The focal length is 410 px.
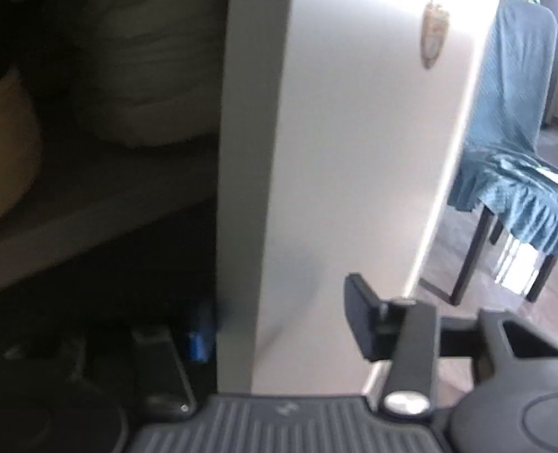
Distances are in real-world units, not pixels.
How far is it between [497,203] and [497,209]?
0.017 m

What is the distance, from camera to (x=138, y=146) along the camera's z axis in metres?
0.189

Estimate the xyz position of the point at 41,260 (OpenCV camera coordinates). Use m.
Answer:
(-0.092, 0.015, 0.141)

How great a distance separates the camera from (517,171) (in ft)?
3.657

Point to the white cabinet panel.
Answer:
[271,71]

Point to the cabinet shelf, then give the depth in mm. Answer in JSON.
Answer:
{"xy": [34, 220], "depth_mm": 138}

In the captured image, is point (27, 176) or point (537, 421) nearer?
point (537, 421)

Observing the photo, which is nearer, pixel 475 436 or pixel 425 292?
pixel 475 436

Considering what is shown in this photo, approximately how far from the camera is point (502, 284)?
127.1 centimetres

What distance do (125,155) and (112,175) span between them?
20mm

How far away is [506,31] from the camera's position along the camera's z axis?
1158 mm

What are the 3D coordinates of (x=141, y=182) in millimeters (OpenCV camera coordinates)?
(-59, -18, 168)

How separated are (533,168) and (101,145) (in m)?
1.352

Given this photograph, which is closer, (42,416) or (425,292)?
(42,416)

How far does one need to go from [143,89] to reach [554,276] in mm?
1618

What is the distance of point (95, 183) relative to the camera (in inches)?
6.44

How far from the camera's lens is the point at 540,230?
1.052 meters

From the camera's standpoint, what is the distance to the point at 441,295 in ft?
4.026

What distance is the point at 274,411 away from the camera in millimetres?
63
